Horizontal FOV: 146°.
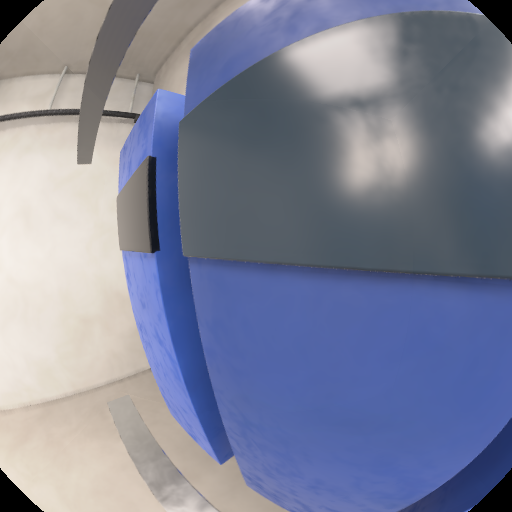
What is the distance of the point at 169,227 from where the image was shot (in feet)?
0.808

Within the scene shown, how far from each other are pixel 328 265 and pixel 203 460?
140.0 centimetres

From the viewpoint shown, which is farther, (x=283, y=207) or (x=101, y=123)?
(x=101, y=123)

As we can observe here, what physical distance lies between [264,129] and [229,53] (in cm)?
10.3

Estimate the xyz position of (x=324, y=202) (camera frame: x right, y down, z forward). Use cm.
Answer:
(2.9, -2.3, 7.9)

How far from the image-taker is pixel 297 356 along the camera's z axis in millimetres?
106

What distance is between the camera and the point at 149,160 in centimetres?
21.4

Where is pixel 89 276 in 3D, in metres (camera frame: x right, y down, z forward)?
(-1.361, 0.168, 1.236)

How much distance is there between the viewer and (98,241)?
129.2 cm

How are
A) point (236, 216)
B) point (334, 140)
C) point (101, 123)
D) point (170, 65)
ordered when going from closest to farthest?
point (334, 140) < point (236, 216) < point (170, 65) < point (101, 123)

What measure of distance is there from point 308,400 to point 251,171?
0.145 m

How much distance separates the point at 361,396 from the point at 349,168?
11.4 cm

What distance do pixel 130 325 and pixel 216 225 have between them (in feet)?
6.199

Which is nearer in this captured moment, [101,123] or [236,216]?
[236,216]

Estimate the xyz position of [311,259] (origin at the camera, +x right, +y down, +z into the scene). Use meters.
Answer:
(0.025, 0.002, 0.087)

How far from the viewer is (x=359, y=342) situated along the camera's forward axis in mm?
80

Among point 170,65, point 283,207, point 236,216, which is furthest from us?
point 170,65

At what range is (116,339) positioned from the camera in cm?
138.9

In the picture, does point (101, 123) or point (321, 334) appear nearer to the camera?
point (321, 334)

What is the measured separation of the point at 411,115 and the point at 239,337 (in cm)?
16.3

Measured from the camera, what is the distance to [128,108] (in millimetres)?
1285

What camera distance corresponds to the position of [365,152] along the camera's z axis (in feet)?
0.206

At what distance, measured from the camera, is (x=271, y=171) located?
0.094 meters
